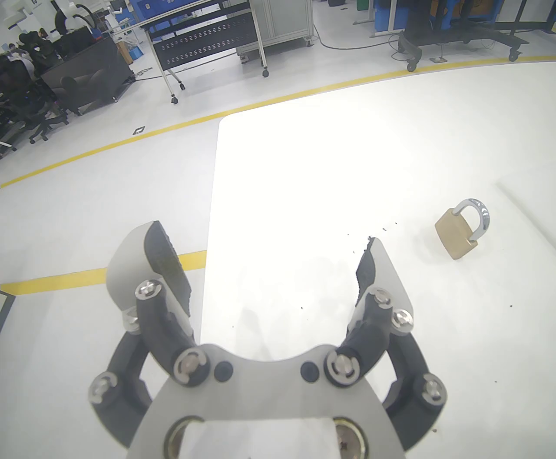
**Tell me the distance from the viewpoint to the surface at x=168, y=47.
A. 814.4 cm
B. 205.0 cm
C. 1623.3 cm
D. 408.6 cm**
B

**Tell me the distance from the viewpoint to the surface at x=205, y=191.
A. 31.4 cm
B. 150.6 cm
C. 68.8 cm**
B

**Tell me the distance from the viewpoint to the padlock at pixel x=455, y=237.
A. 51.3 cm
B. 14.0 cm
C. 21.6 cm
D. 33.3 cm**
C

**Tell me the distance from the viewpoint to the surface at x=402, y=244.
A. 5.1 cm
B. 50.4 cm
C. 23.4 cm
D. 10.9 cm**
C

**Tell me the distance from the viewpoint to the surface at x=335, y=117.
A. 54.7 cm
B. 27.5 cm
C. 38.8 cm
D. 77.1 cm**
C

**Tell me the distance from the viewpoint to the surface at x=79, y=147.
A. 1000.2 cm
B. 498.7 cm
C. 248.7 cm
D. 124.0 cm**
C

